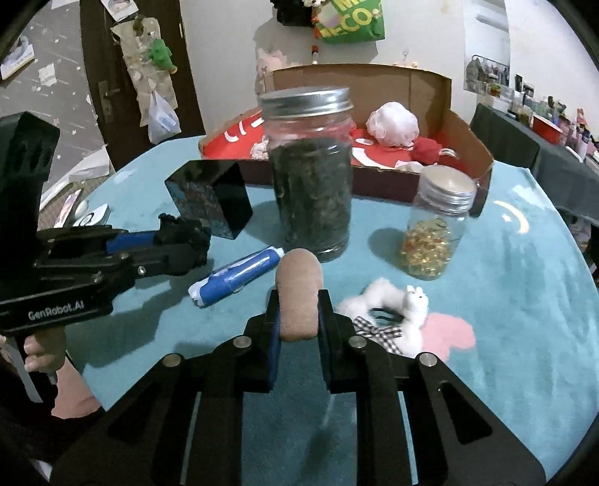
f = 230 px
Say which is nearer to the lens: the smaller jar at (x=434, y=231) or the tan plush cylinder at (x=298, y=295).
Pretty sure it's the tan plush cylinder.
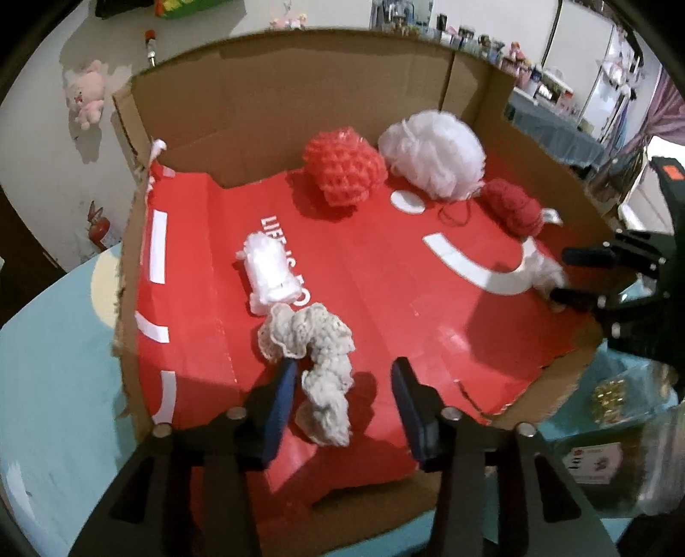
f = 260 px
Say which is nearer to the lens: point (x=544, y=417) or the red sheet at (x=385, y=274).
Pretty sure it's point (x=544, y=417).
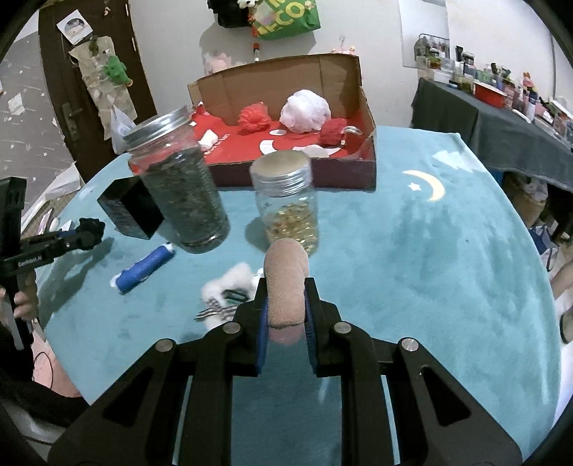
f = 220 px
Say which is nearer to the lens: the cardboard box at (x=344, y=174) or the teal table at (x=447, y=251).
Pretty sure it's the teal table.
